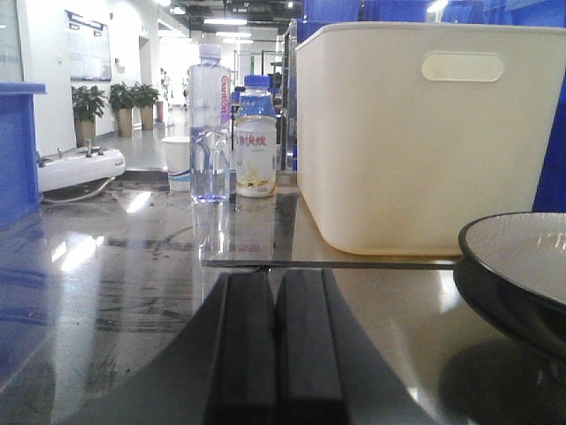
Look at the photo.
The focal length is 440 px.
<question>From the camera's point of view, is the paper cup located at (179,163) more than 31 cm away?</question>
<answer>yes</answer>
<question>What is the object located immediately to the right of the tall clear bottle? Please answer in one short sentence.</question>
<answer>It is a bottle with a blue cap and a white and yellow label.</answer>
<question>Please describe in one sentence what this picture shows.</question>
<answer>The picture shows a dark gripper over a glossy tabletop holding two bottles, a cup, a large cream-coloured plastic bin and a dark-sided round object, with potted plants in the background.</answer>
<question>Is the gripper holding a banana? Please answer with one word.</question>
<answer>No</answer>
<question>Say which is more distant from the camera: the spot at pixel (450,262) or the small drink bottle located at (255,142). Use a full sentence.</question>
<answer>Comparing the small drink bottle located at (255,142) and the spot at pixel (450,262), the more distant object is the small drink bottle located at (255,142).</answer>
